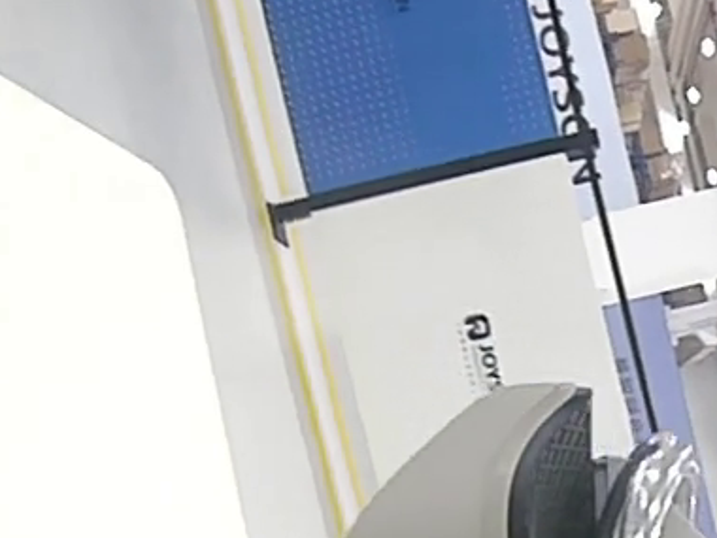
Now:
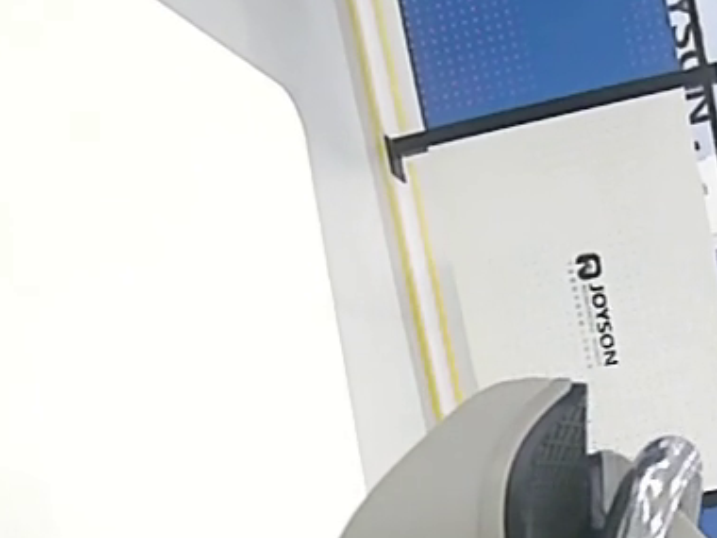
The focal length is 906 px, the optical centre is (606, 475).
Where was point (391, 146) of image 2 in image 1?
[273, 212]
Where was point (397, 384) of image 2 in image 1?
[284, 449]
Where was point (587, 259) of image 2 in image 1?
[476, 320]
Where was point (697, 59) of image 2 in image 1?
[577, 124]
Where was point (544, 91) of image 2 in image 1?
[429, 156]
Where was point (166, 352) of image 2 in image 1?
[49, 431]
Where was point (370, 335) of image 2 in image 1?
[260, 401]
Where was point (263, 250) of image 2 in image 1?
[145, 326]
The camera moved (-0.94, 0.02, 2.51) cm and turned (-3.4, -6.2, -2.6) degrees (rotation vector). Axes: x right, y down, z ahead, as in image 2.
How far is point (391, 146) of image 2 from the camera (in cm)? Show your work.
In image 1: (273, 212)
Lens distortion: small
With the camera's turn undone = (273, 212) rotated by (3.4, 6.2, 2.6) degrees = (388, 150)
Shift in y = 150 - 146 = 4 px, too small to triangulate
Depth by eye: about 321.9 cm
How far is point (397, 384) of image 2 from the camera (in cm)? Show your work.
In image 1: (284, 449)
Lens distortion: small
With the camera's turn undone = (284, 449) rotated by (3.4, 6.2, 2.6) degrees = (392, 385)
Shift in x = 392 - 397 = -5 px, too small to triangulate
Depth by eye: about 294.5 cm
